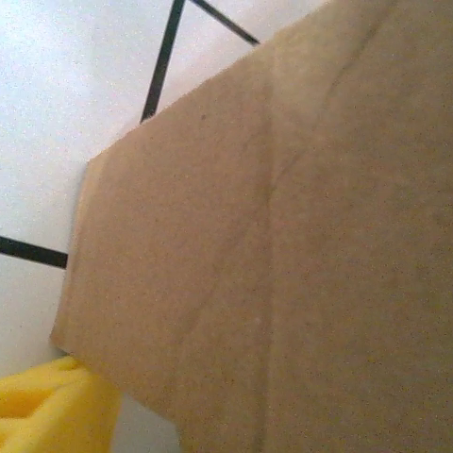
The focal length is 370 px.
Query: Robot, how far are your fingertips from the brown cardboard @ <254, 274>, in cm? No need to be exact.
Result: 5 centimetres
